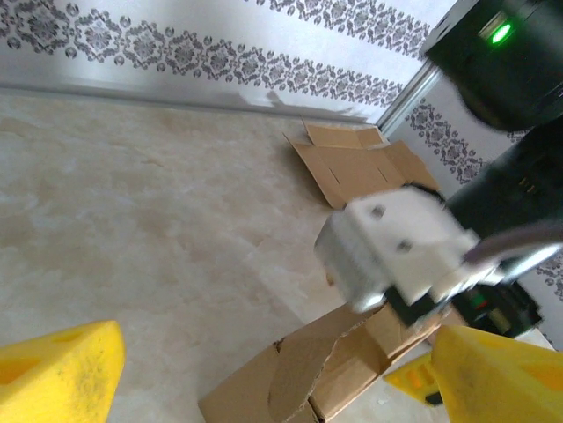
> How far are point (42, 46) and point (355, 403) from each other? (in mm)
562 mm
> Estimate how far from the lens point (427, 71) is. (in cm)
80.5 cm
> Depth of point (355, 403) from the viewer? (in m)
0.373 m
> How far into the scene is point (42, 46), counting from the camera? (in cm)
42.6 cm
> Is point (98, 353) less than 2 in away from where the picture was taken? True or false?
false
